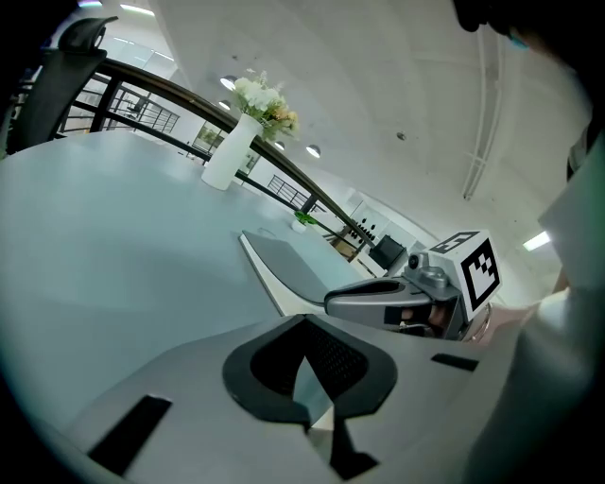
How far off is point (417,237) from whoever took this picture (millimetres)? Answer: approximately 4311 mm
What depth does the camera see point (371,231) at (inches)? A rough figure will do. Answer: approximately 213 in
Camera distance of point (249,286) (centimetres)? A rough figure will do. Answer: approximately 18 cm
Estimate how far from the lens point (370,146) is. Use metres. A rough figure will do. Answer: approximately 3.50 m
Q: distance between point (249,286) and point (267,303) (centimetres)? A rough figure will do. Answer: approximately 3 cm
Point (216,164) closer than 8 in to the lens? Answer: no
